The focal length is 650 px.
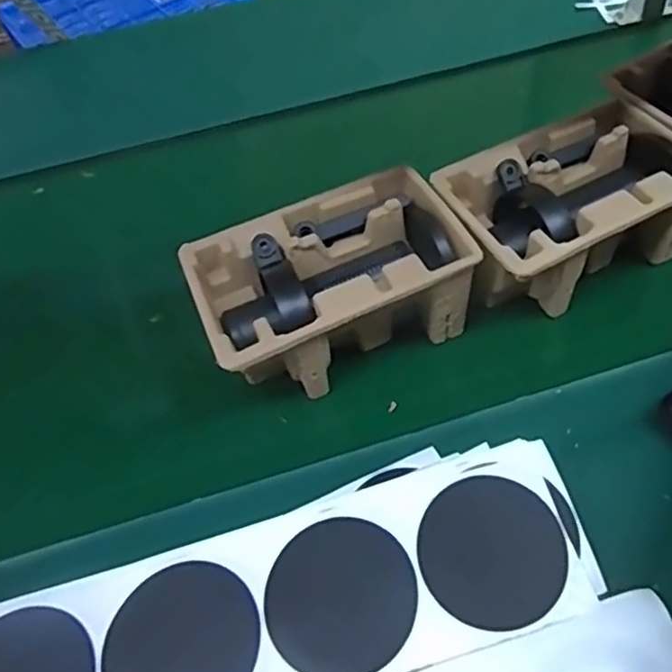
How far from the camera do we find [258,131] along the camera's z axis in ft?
2.988

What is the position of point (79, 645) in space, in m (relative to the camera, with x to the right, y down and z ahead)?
(-0.159, 0.193, 0.425)

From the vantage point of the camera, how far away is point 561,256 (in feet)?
1.648

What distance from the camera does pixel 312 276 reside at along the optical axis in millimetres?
565

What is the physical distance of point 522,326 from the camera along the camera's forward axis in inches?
23.34

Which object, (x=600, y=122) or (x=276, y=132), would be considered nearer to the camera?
(x=600, y=122)

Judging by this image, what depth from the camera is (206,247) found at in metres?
0.563

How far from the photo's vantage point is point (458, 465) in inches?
17.94

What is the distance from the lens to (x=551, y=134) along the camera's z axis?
23.53 inches

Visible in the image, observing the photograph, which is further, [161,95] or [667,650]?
[161,95]

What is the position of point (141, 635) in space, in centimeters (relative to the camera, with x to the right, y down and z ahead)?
(-11.9, 18.5, 41.9)

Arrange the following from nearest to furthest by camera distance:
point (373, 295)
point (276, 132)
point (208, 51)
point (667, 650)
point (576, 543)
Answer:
1. point (667, 650)
2. point (576, 543)
3. point (373, 295)
4. point (276, 132)
5. point (208, 51)

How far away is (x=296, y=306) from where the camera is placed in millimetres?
534

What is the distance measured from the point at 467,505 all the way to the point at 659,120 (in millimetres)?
411

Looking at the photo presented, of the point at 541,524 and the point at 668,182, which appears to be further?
the point at 668,182

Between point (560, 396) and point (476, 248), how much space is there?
146 mm

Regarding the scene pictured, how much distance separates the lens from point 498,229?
581mm

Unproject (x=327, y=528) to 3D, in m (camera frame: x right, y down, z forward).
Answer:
(-0.005, 0.128, 0.439)

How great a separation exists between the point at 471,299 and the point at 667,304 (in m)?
0.189

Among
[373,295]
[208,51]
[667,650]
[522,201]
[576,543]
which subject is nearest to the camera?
[667,650]

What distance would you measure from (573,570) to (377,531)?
5.00 inches

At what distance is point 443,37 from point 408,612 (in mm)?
1187

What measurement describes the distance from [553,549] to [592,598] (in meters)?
0.036
